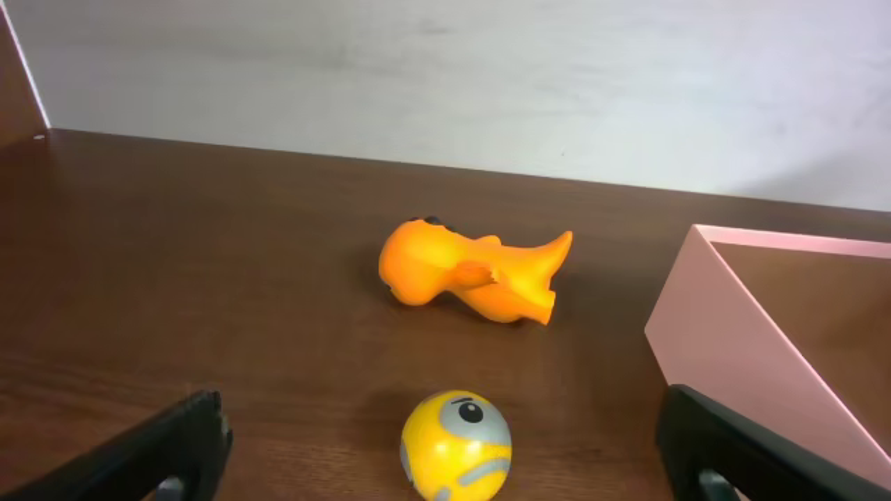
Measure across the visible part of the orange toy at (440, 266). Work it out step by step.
Real size ≈ 12.7 cm
Edges: (381, 260), (550, 278)
Size in the image = √((550 - 381)² + (278 - 260)²) = 170 px
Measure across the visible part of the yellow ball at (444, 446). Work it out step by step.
Real size ≈ 5.5 cm
Edges: (401, 446), (510, 446)
Size in the image = 510 - 401 = 109 px
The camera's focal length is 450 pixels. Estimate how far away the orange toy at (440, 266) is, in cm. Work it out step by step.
Depth = focal length · real size / size in the image = 450 · 12.7 / 170 = 33.6 cm
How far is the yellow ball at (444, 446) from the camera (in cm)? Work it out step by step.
Depth = focal length · real size / size in the image = 450 · 5.5 / 109 = 22.7 cm
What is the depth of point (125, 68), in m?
0.571
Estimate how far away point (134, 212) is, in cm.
45.2
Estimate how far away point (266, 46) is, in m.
0.548
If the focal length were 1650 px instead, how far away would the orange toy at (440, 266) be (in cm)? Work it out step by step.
Depth = focal length · real size / size in the image = 1650 · 12.7 / 170 = 123.3 cm
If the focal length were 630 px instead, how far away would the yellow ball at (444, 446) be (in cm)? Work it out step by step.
Depth = focal length · real size / size in the image = 630 · 5.5 / 109 = 31.8 cm
